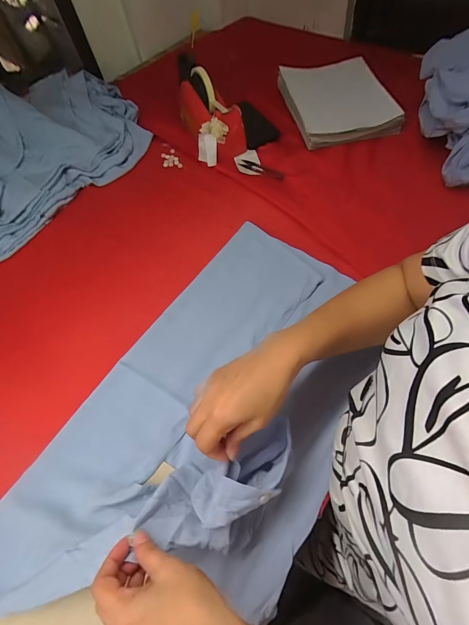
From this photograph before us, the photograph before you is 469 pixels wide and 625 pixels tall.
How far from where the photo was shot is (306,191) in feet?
1.96

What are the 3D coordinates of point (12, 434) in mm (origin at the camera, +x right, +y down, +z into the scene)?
(-334, 184, 459)

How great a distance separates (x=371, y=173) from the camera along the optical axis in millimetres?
611

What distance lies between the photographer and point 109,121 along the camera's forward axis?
0.71 m

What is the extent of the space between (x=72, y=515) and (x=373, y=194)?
71.6cm

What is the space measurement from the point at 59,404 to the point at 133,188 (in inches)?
17.68

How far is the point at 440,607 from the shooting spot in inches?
6.31

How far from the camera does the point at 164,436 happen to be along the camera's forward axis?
0.41 meters

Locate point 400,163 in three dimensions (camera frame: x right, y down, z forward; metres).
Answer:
(0.322, -0.291, 0.592)

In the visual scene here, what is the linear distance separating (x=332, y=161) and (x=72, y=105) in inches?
23.79

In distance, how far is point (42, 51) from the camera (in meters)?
1.08

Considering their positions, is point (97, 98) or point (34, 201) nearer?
point (34, 201)

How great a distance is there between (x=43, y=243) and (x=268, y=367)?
0.54 metres

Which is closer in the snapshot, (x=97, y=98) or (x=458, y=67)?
(x=458, y=67)

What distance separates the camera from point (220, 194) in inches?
24.51

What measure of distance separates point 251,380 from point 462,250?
0.708 ft

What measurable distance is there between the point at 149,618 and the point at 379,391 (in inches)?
9.80

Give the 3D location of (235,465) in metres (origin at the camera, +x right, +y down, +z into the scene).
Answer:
(0.002, 0.158, 0.313)

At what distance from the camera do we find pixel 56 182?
618mm

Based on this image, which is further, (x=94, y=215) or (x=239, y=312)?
(x=94, y=215)

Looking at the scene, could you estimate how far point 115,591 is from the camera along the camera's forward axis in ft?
0.81

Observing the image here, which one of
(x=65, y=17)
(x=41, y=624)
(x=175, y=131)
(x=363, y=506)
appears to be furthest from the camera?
(x=65, y=17)

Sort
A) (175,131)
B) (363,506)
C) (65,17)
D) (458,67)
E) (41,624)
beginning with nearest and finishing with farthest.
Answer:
1. (363,506)
2. (41,624)
3. (458,67)
4. (175,131)
5. (65,17)
